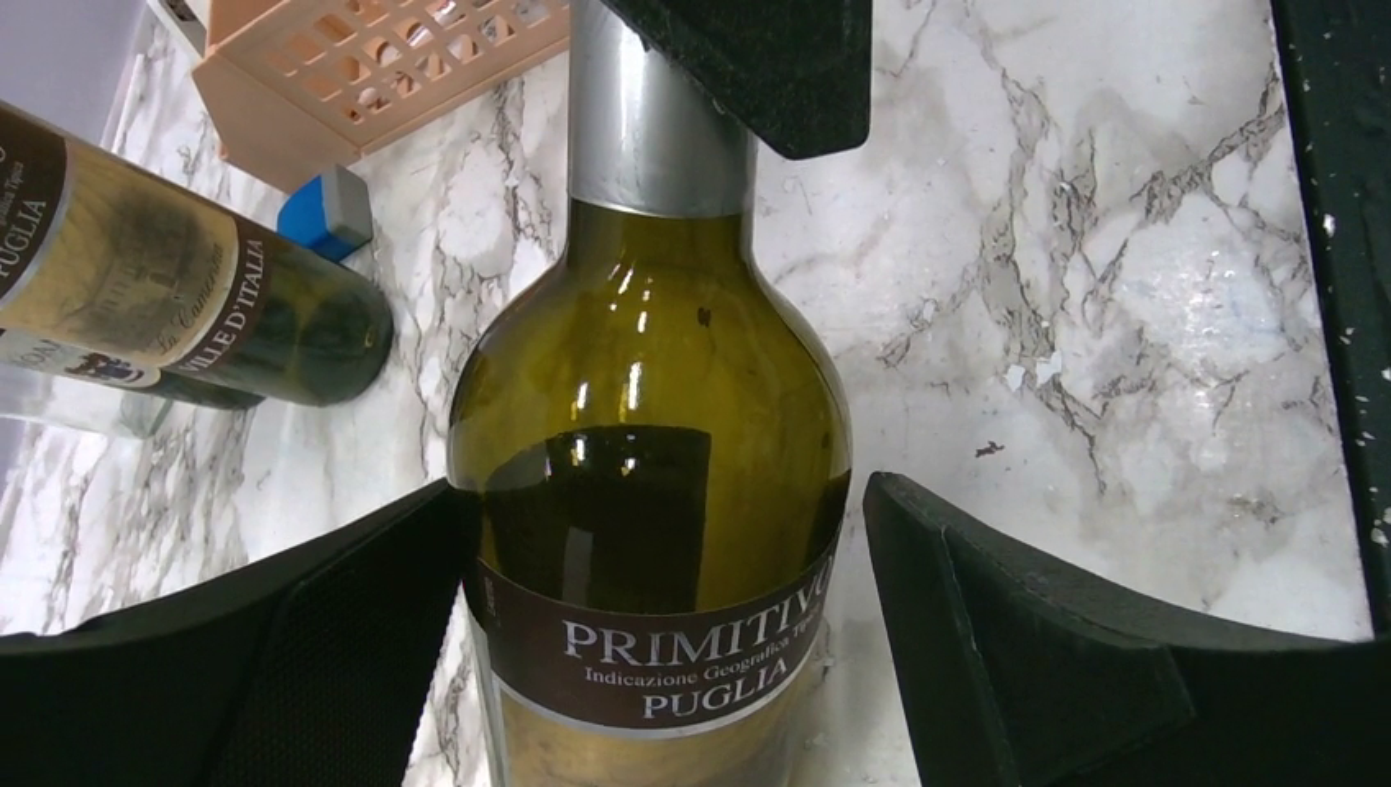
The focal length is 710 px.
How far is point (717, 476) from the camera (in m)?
0.11
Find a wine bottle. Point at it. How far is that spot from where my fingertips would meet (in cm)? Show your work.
Where the fingertips would meet: at (667, 492), depth ≈ 14.9 cm
Wine bottle: at (151, 279), depth ≈ 25.9 cm
Forward = object depth - fingertip depth = 25.9 - 14.9 = 11.0 cm
Right of the fingertips ≈ -19.6 cm
Down from the fingertips ≈ -6.4 cm
Distance = sqrt(forward^2 + right^2 + down^2) = sqrt(11.0^2 + (-19.6)^2 + (-6.4)^2) = 23.4 cm
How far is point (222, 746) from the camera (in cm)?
7.0
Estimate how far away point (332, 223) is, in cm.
37.5
